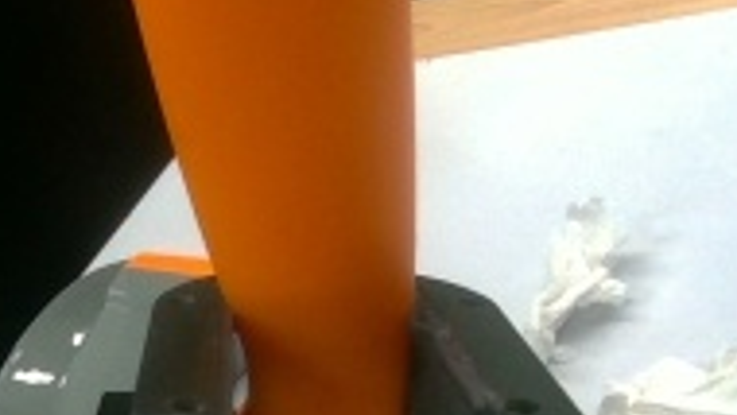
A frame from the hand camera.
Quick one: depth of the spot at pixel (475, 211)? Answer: 36.2 centimeters
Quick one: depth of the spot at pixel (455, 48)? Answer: 48.6 centimeters
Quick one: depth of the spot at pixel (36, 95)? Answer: 74.1 centimeters
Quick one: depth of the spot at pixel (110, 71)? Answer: 79.4 centimeters
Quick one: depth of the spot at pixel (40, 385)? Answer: 45.6 centimeters
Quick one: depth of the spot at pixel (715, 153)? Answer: 30.9 centimeters
